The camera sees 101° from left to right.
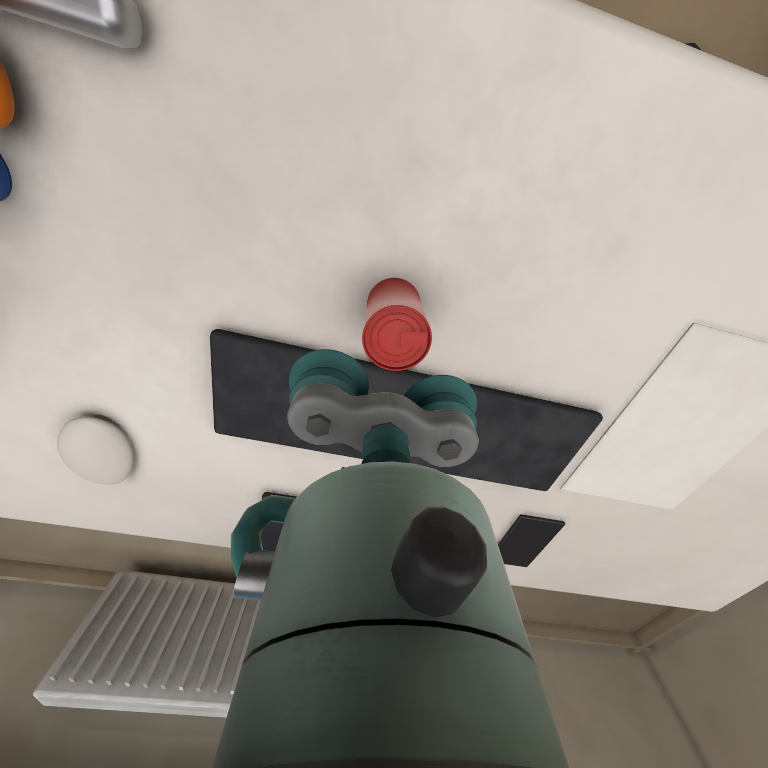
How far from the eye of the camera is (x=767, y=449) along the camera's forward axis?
0.48 metres

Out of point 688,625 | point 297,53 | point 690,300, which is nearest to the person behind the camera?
point 297,53

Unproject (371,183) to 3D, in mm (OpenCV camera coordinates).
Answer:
(-12, -191, 299)

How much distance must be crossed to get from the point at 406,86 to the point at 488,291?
0.20 m

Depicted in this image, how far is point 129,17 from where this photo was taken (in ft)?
0.74

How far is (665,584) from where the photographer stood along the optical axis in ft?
2.26

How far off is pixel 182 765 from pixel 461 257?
2.55 m

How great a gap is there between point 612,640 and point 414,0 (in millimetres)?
3563

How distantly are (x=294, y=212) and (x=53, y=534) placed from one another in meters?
2.54

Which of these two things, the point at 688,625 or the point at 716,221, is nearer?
the point at 716,221

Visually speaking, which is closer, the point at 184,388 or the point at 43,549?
the point at 184,388

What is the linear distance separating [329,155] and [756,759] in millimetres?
3563

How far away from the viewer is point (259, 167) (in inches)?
11.49

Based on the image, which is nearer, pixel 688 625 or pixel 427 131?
pixel 427 131

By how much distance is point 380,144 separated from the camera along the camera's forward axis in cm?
28.3

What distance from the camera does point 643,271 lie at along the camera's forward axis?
341 millimetres

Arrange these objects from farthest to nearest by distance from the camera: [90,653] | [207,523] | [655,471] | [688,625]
[688,625] > [90,653] > [207,523] > [655,471]

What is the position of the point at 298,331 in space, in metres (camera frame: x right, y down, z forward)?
(-0.103, -0.063, 0.377)

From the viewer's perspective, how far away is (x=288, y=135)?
0.28m

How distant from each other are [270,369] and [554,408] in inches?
14.58

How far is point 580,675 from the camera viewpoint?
7.402 feet

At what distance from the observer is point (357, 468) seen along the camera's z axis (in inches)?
2.64

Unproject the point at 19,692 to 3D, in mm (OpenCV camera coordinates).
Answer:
(-1843, 1560, 1587)
